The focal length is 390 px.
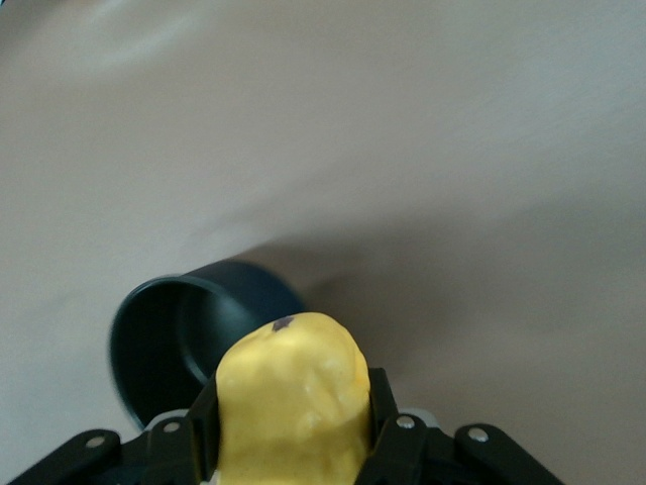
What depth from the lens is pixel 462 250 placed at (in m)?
0.305

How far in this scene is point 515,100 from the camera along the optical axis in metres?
0.275

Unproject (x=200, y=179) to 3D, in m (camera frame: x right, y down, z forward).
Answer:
(-0.119, -0.061, 0.370)

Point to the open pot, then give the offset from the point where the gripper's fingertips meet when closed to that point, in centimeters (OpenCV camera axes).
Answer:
(182, 338), offset (-13.5, 3.7, 23.1)

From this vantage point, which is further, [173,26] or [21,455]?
[21,455]

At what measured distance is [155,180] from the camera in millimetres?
386

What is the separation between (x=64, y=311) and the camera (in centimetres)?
46.3

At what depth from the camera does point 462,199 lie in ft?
0.978

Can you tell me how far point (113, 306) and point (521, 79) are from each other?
449mm

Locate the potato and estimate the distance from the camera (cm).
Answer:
[293,403], 13.0 cm

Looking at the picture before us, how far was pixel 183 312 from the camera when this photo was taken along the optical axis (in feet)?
1.272

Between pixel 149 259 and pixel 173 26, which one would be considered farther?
pixel 149 259

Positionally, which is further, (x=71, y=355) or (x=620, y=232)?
(x=71, y=355)

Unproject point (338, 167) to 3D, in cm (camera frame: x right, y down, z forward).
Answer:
(1.1, -6.4, 32.5)

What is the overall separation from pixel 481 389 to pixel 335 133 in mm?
241

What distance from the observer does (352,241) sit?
0.333 meters

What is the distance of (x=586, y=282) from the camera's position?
0.280m

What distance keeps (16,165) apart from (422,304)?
473 mm
